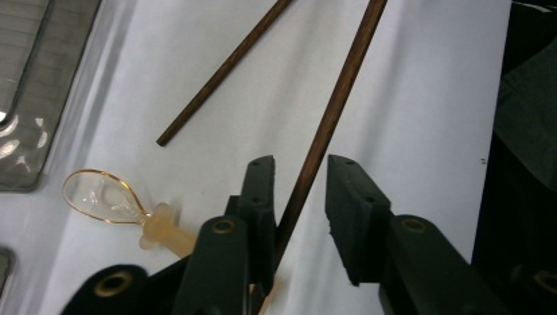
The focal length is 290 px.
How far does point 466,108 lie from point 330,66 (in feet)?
0.25

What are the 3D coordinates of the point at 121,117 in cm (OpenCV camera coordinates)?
(-9.7, -2.5, 18.0)

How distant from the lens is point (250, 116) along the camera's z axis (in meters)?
0.17

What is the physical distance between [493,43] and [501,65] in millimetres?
13

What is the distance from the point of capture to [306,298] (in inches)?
5.90

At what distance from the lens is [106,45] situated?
0.19 meters

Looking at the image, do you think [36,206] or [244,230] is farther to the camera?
[36,206]

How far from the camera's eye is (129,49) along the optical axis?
187 millimetres

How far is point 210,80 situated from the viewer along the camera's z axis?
0.17 meters

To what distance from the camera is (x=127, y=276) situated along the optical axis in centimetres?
5.8

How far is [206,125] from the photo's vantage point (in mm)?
172

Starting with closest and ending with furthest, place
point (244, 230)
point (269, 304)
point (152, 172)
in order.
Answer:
point (244, 230)
point (269, 304)
point (152, 172)

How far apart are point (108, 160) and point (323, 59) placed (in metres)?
0.14

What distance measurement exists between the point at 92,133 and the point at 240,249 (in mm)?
164

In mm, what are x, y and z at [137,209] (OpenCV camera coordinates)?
(-82, 30, 168)

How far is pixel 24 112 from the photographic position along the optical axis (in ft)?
0.52

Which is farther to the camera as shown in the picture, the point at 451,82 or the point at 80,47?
the point at 80,47

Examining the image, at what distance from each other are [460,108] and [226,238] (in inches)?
5.84

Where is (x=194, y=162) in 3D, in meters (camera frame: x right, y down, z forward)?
(-0.049, 0.003, 0.169)

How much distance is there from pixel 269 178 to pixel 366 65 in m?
0.11

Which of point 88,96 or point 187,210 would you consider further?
point 88,96

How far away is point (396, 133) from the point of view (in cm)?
15.8

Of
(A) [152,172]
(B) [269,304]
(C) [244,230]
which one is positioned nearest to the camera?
(C) [244,230]
